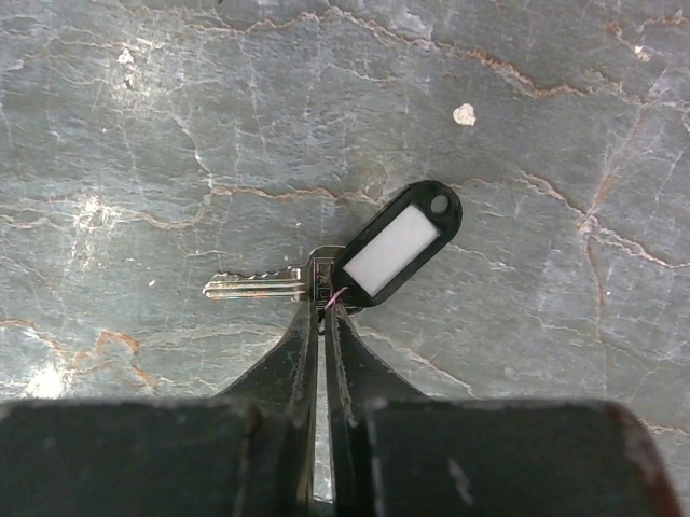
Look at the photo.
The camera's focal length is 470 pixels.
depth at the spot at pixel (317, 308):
142mm
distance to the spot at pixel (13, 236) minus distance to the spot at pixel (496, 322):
-28mm
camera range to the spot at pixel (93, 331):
149mm
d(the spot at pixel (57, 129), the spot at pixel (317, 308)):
91mm
